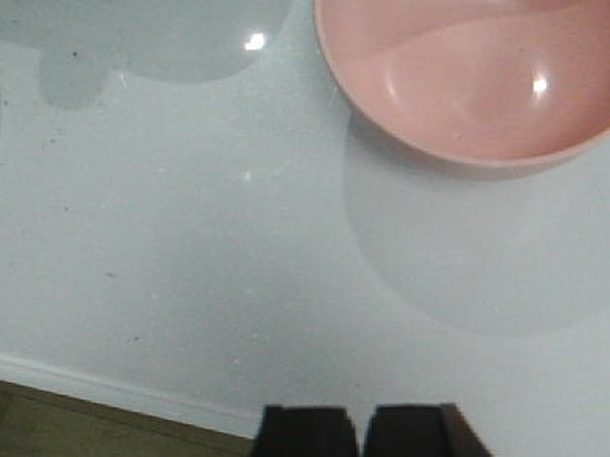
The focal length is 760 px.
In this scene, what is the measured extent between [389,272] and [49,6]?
0.202 metres

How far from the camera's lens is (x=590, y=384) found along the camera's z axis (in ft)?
0.966

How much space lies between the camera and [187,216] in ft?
1.083

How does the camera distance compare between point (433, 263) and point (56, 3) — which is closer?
point (433, 263)

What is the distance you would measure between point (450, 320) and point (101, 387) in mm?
142

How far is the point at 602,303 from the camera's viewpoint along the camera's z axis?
1.002 feet

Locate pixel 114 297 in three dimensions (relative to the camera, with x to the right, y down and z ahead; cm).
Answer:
(-7.8, 2.9, 31.9)

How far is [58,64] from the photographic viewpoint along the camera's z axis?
1.175 ft

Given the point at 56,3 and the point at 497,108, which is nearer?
the point at 497,108

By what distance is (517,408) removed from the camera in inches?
11.54

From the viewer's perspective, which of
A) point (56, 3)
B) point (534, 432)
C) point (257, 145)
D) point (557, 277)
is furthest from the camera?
point (56, 3)

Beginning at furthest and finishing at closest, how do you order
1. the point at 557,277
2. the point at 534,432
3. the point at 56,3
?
the point at 56,3
the point at 557,277
the point at 534,432

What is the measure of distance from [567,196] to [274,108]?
5.30 inches

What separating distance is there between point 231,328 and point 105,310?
5.2cm

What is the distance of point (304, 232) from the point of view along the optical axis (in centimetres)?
32.5

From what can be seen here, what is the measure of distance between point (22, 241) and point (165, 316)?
0.069 meters

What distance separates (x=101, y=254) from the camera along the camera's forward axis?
32.6 cm

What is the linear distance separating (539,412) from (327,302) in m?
0.095

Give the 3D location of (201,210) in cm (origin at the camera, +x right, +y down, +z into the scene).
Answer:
(-4.4, -0.8, 33.1)

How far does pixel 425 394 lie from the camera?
0.298 m

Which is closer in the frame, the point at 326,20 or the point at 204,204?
the point at 326,20

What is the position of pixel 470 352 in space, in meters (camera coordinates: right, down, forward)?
(0.067, 0.050, 0.302)

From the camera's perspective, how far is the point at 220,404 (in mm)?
302
